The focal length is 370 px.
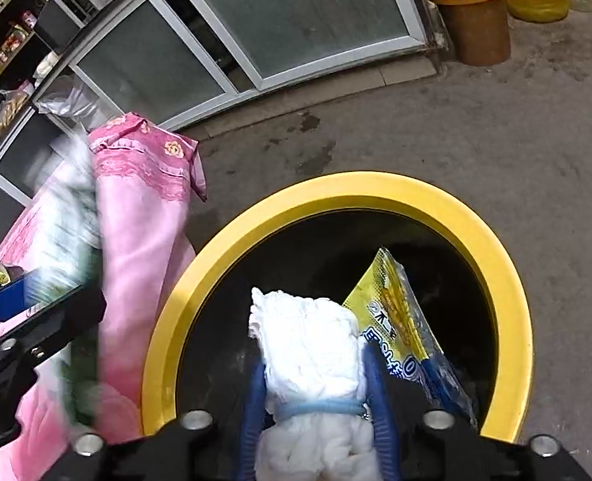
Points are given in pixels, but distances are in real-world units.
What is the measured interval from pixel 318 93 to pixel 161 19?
2.072ft

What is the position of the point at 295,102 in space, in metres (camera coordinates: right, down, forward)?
(-0.007, -0.510, 1.282)

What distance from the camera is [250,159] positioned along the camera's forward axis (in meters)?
1.282

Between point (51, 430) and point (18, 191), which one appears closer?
point (51, 430)

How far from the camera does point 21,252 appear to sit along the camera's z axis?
512 mm

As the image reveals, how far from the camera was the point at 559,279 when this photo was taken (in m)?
0.560

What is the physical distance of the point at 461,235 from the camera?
197mm

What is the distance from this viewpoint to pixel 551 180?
669mm

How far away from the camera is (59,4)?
43.03 inches

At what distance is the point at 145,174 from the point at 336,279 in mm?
383

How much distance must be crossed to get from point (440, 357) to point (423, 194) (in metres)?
0.117

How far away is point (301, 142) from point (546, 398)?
39.77 inches

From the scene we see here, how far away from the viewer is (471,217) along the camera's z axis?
197mm

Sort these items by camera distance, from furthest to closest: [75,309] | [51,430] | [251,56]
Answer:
[251,56] → [51,430] → [75,309]

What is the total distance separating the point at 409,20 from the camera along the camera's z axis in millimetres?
881

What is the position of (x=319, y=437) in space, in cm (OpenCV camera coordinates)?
(0.6, 5.4, 9.0)

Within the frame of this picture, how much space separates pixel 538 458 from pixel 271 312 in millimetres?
92

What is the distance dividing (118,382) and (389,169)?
2.751 ft

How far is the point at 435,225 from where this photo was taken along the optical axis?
219 mm

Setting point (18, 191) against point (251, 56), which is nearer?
point (251, 56)

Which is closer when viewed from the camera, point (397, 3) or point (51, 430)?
point (51, 430)

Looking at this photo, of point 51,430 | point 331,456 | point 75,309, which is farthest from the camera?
point 51,430

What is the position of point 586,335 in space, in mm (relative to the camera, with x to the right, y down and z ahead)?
(515, 163, 479)
